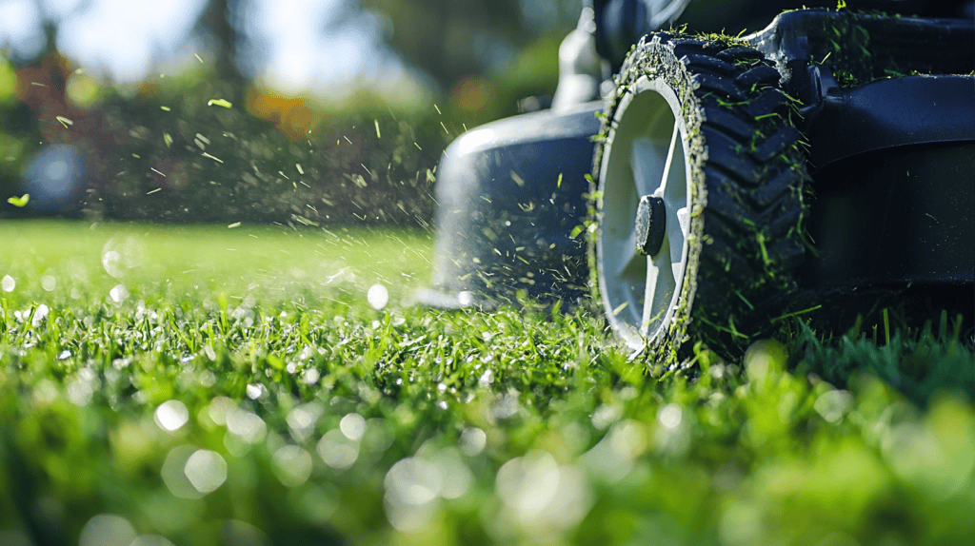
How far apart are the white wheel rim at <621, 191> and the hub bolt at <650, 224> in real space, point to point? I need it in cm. I'd say 10.0 centimetres.
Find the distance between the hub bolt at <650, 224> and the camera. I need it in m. Its depth is about 0.731 metres.
